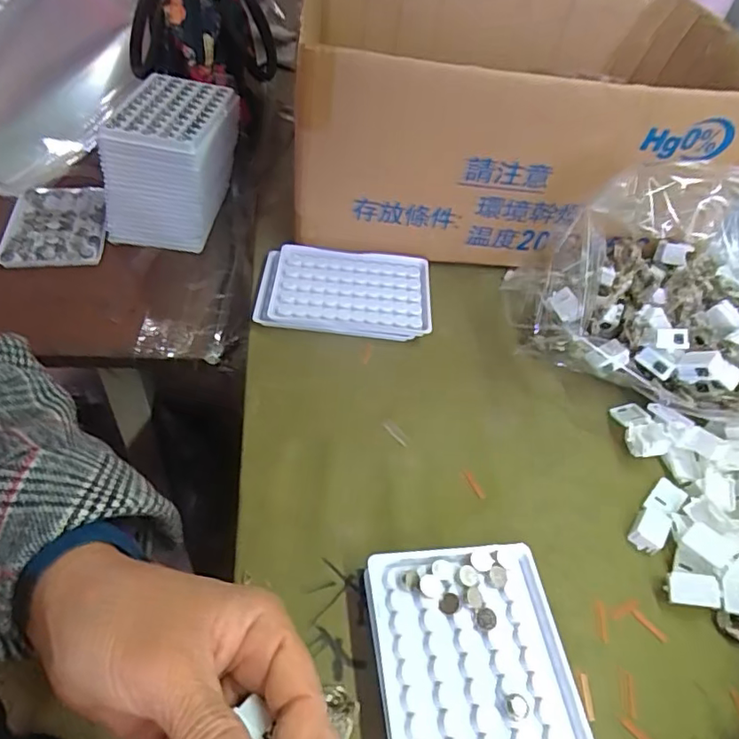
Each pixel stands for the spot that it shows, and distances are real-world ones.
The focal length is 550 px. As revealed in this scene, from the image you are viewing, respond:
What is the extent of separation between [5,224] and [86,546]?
446 mm

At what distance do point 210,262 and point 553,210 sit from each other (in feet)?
1.04

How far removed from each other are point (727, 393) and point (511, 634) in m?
0.26

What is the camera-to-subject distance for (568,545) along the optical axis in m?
0.35

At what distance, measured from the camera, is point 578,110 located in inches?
15.84

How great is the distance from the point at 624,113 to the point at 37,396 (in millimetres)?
435

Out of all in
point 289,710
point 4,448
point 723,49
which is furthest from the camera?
point 723,49

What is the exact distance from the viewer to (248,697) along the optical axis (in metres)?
0.21

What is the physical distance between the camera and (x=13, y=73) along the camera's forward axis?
0.71 metres

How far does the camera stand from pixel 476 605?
0.29 m

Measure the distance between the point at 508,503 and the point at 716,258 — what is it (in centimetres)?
34.7

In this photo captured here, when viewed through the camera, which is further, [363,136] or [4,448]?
[363,136]

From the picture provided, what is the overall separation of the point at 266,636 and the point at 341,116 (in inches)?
13.82

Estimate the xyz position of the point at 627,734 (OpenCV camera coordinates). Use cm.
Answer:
(13.1, 18.5, 28.3)

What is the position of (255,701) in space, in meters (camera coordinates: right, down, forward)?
(-0.045, 0.129, 0.214)

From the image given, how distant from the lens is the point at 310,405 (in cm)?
39.4

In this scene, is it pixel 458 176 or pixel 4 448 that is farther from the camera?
pixel 458 176

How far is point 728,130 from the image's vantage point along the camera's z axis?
42.9 cm

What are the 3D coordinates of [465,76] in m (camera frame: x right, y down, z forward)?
(0.064, -0.195, 0.374)

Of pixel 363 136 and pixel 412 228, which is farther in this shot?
pixel 412 228

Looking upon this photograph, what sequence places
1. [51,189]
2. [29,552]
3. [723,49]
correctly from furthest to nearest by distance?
[51,189]
[723,49]
[29,552]

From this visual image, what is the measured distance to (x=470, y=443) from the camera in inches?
15.40

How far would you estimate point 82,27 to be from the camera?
0.76m
